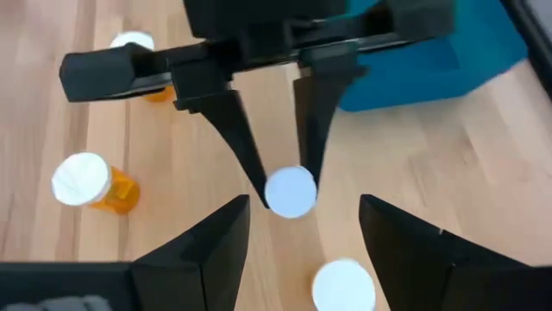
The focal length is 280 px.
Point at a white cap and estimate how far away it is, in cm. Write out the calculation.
Position in the image: (81, 178)
Edge pixels: (52, 179), (110, 179)
Apparent size = 110 - 52 = 58 px
Real size ≈ 4.7 cm
Depth = focal length × real size / apparent size = 280 × 4.7 / 58 = 22.7 cm
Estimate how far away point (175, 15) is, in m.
0.370
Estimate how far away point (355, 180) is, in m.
0.292
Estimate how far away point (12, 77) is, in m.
0.337
